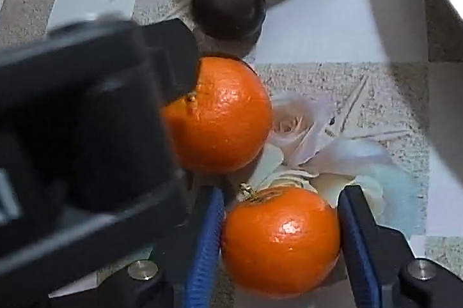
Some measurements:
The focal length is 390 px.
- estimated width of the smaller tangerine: 3.6 cm
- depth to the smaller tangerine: 10.0 cm
